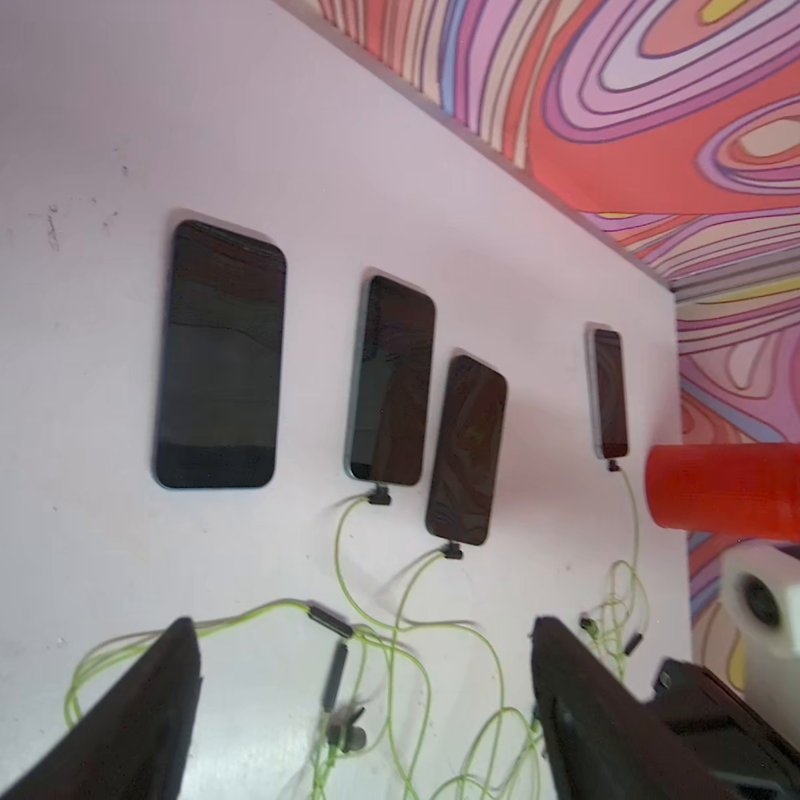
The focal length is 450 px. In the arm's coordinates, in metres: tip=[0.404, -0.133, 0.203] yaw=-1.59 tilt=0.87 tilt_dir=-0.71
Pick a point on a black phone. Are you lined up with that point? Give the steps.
Black phone: at (462, 493)
Going straight down, the gripper lands at: (156, 540)
Offset right in the picture ≈ 0.238 m
Offset up in the picture ≈ 0.017 m
Picture right, in the arm's axes = (cos(yaw), sin(yaw)) = (cos(-1.59), sin(-1.59)) = (-0.019, -1.000)
Picture up, in the arm's axes = (-sin(yaw), cos(yaw)) = (1.000, -0.019)
Move = offset right × picture right + offset up × picture up = 0.238 × (-0.019, -1.000) + 0.017 × (1.000, -0.019) = (0.012, -0.238) m
Goal = tip + move = (0.404, -0.133) + (0.012, -0.238) = (0.416, -0.371) m
Length of the move = √(0.012² + (-0.238)²) = 0.238 m
Lined up (within 0.02 m)? 0.238 ≥ 0.02, so no
